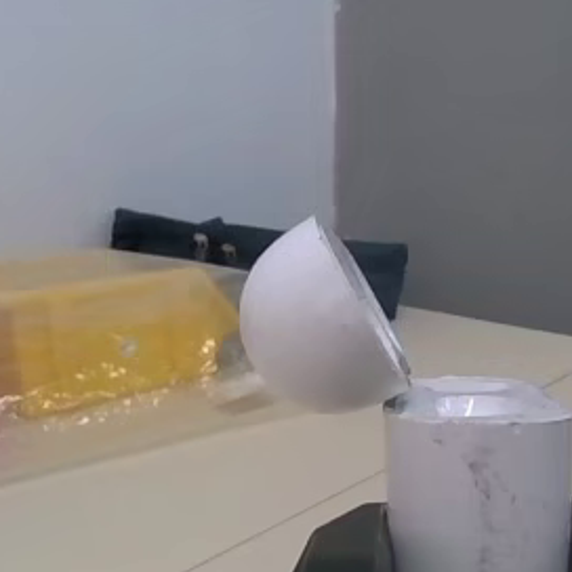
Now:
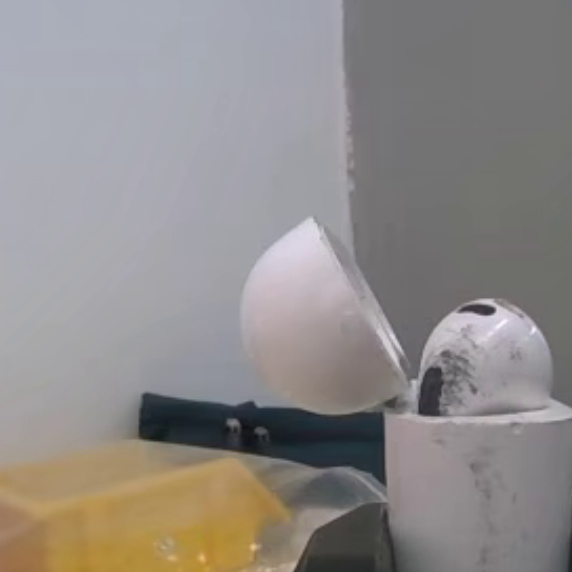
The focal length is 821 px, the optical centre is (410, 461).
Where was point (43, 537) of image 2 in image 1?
[8, 322]
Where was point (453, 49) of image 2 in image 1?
out of view
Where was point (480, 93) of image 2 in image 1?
out of view
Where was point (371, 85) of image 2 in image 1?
out of view
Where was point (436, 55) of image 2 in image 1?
out of view
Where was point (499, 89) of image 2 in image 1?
out of view
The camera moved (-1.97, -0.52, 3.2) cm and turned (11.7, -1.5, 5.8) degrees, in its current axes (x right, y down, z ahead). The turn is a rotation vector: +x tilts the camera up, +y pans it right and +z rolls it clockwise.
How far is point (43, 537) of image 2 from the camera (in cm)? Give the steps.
Match in image 1: (8, 322)
Lens distortion: too large to triangulate
Depth by eye ≈ 47.4 cm
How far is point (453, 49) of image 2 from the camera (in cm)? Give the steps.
Match in image 1: out of view, so can't triangulate
Depth by eye ≈ 83.8 cm
